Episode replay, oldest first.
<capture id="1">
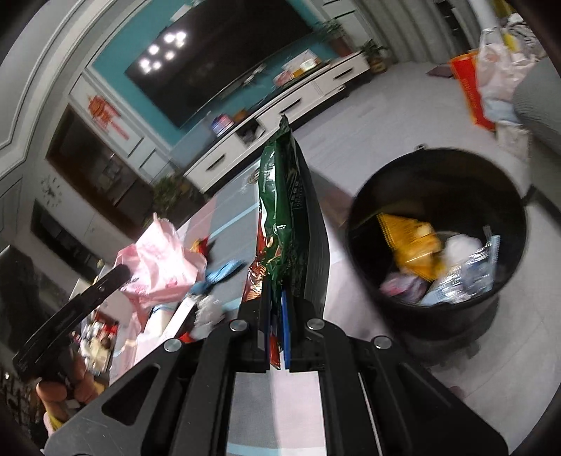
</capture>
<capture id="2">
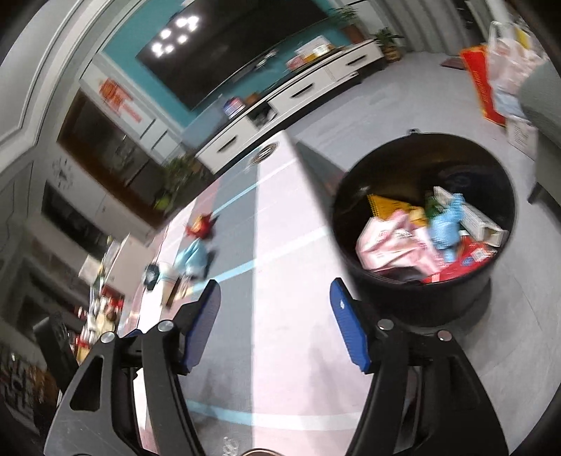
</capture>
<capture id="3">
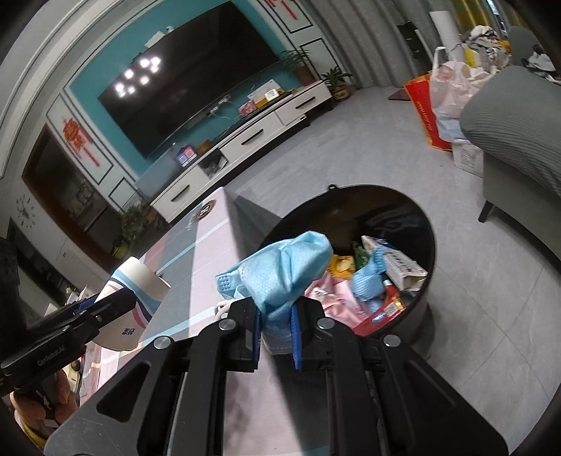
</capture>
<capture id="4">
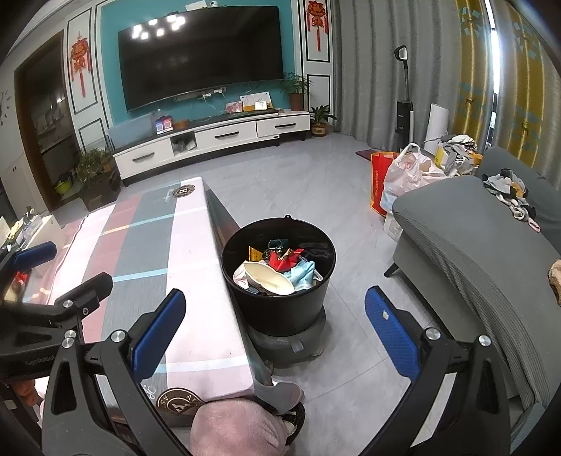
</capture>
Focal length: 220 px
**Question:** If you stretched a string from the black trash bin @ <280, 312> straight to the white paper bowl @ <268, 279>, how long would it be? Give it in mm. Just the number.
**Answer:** 75

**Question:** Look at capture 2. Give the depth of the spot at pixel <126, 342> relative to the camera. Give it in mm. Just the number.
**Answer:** 65

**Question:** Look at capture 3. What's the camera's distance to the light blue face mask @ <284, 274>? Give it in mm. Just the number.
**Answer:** 97

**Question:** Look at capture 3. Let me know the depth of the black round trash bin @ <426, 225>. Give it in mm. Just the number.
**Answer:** 179

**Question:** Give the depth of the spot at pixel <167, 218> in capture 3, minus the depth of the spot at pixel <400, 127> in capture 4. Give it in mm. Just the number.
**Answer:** 510

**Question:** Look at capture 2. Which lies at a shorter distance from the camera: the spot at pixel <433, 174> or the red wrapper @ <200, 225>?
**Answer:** spot at pixel <433, 174>

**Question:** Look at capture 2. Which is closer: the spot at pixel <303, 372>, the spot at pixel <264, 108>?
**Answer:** spot at pixel <303, 372>

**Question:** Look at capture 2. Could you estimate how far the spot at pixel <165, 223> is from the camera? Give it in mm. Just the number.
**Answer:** 2840

